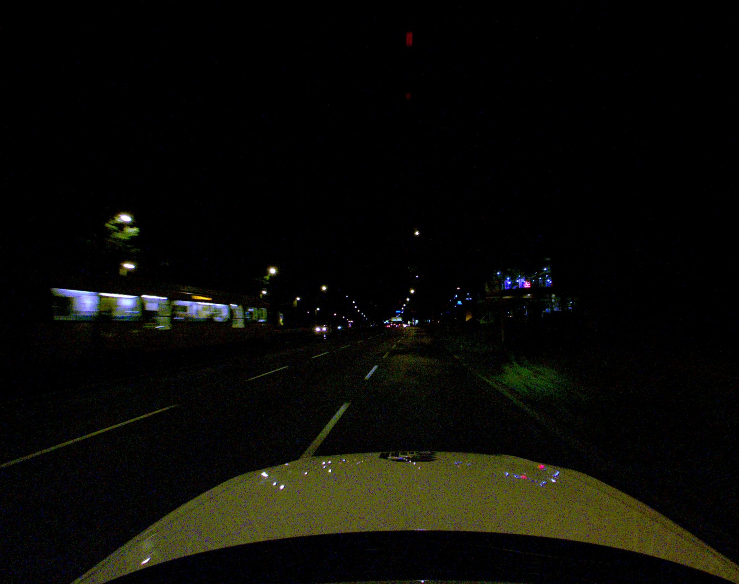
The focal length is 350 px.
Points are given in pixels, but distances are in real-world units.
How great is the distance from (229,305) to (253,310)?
6.12m

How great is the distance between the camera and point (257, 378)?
10.3 meters

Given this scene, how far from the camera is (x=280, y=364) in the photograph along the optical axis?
13580mm

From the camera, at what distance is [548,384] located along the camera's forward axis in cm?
571

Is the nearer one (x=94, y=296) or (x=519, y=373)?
(x=519, y=373)

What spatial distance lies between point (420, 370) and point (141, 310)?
42.6 ft

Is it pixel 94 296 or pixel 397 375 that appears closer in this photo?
pixel 397 375

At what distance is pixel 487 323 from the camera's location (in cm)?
5193

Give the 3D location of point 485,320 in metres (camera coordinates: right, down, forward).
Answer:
(18.07, 4.30, 51.85)

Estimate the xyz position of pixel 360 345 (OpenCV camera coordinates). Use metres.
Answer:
(-0.47, 3.69, 24.49)

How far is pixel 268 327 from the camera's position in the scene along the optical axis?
1138 inches

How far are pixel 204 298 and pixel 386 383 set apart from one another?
52.8 ft

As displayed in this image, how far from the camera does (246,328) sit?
25412mm

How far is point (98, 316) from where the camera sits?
13.8 meters

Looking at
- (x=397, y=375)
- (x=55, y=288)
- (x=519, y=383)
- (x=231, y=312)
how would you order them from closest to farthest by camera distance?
(x=519, y=383) < (x=397, y=375) < (x=55, y=288) < (x=231, y=312)

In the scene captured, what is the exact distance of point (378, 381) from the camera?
913cm

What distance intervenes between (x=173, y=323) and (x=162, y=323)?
0.74m

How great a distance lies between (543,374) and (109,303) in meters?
16.1

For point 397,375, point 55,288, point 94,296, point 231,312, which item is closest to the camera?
point 397,375

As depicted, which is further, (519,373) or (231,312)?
(231,312)

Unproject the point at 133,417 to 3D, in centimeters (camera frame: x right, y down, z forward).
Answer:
(-395, 211, 621)

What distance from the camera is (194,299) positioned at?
20.2m

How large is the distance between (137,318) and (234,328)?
7.62 metres
